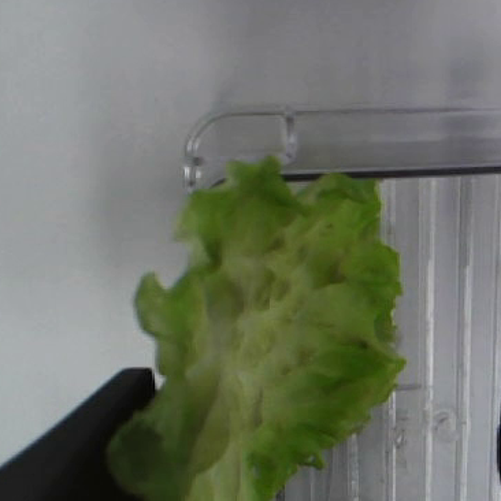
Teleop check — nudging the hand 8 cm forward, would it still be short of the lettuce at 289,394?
nope
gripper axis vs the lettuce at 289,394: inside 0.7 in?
nope
